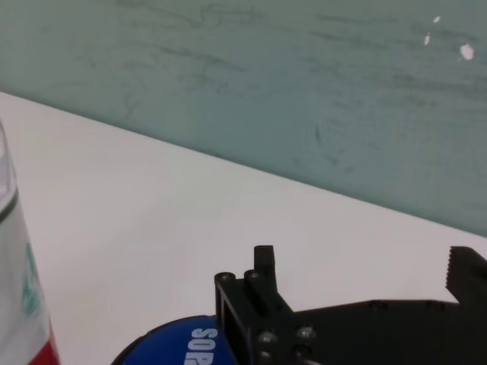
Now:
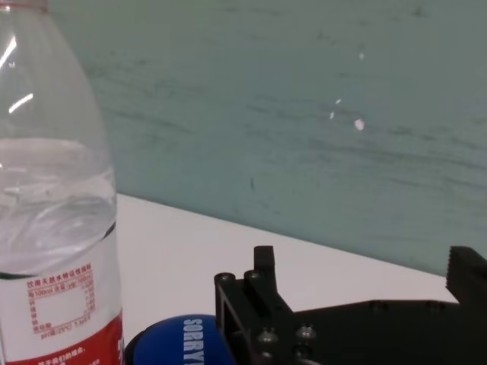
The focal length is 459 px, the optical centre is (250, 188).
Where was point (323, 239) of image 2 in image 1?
[408, 207]
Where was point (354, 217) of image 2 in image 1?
[453, 181]
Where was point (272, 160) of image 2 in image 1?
[343, 104]
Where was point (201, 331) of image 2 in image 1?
[212, 345]
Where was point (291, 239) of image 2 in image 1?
[365, 206]
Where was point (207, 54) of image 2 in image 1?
out of view
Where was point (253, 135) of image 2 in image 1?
[320, 72]
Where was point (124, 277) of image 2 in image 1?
[154, 245]
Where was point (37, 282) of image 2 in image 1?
out of view
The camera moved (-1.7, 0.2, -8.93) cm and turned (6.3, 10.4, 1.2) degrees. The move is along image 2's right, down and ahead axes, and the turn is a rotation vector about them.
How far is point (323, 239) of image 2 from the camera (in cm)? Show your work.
Match in image 1: (408, 207)
Lens distortion: small
With the camera's turn undone = (408, 207) rotated by (-6.3, -10.4, -1.2) degrees = (321, 254)
Shift in y = 254 - 239 = 15 px
Pixels from centre = 254 - 188 = 66 px
Depth = (focal length × move down - pixels from centre × move ahead) / shift = (459 × 0.2 - 66 × (-8.93)) / 15 = (91.8 - (-589.38)) / 15 = 681.18 / 15 = 45.4 cm
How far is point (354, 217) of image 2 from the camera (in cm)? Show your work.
Match in image 1: (453, 181)
Lens distortion: small
With the camera's turn undone = (453, 181) rotated by (-6.3, -10.4, -1.2) degrees = (361, 227)
Shift in y = 227 - 217 = 10 px
Pixels from centre = 227 - 188 = 39 px
Depth = (focal length × move down - pixels from centre × move ahead) / shift = (459 × 0.2 - 39 × (-8.93)) / 10 = (91.8 - (-348.27)) / 10 = 440.07 / 10 = 44.0 cm
